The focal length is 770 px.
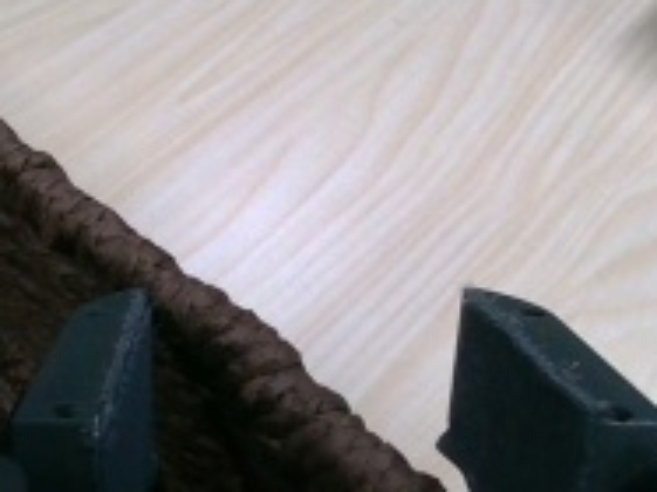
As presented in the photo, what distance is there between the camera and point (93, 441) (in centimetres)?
6.8

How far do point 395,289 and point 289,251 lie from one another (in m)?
0.039

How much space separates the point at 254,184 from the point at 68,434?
222mm

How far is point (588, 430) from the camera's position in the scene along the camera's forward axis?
7.4 cm

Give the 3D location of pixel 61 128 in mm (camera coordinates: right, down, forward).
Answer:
(-106, -47, 297)

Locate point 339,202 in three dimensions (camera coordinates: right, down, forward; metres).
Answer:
(0.003, -0.016, 0.284)

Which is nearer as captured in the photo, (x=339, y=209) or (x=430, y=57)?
(x=339, y=209)

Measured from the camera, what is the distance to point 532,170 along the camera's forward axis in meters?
0.301

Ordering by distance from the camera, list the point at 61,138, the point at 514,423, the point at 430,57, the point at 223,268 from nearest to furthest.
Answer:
1. the point at 514,423
2. the point at 223,268
3. the point at 61,138
4. the point at 430,57

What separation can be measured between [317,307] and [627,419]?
0.182 metres

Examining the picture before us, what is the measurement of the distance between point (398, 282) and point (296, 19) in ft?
0.484

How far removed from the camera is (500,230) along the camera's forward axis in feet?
0.925

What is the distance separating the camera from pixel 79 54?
32.4 centimetres

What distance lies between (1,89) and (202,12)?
0.316ft

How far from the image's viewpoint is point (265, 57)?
0.331 meters

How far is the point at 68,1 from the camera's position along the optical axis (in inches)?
13.63

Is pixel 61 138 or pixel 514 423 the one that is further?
pixel 61 138

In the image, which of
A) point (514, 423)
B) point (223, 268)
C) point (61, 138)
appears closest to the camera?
point (514, 423)

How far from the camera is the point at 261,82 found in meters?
0.322

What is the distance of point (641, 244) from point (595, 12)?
5.27 inches

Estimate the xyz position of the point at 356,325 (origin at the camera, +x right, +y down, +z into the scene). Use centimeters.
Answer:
(0.9, 2.6, 25.2)

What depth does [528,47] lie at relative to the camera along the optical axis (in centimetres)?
34.7

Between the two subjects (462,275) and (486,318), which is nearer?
(486,318)
